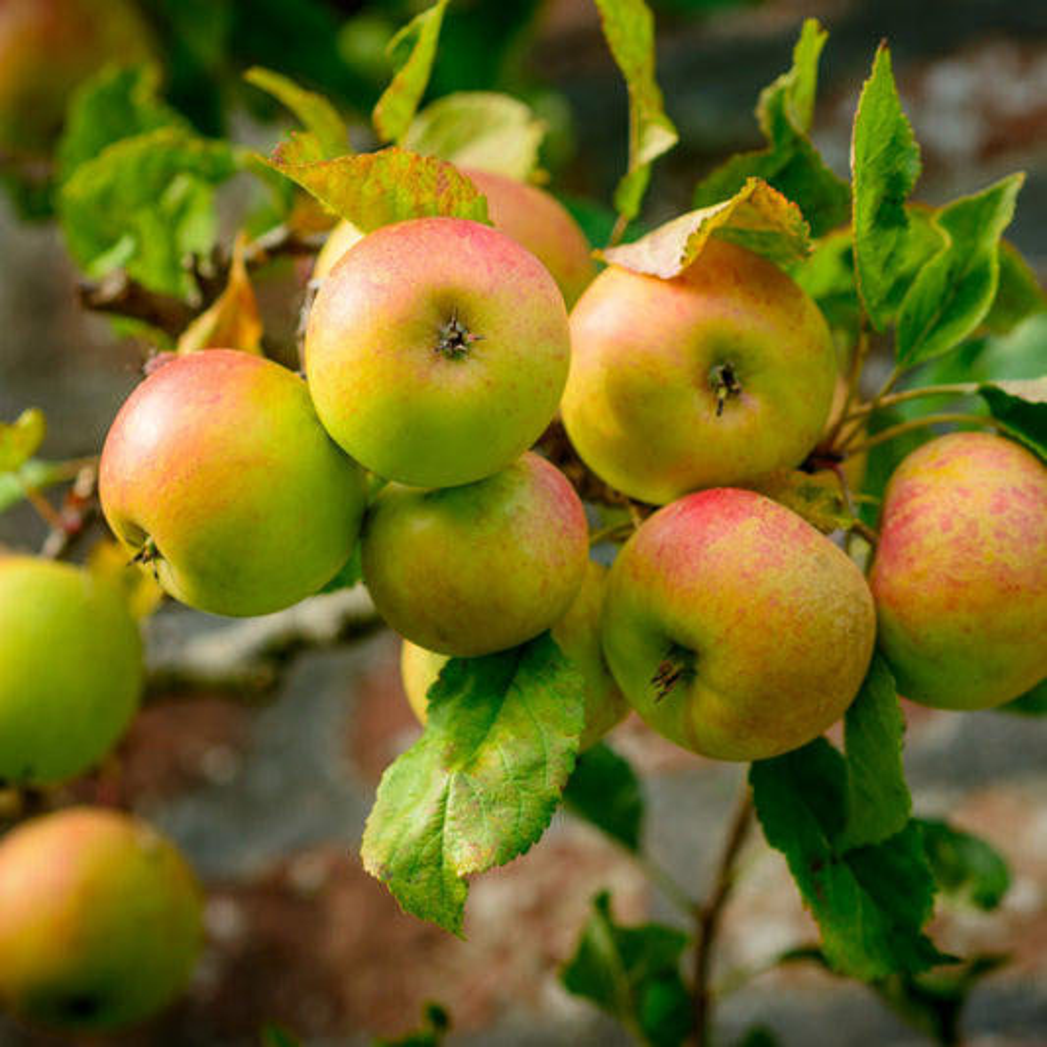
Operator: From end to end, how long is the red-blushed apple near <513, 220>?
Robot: That's around 2.7 in.
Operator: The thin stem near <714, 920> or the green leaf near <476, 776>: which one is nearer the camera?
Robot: Going with the green leaf.
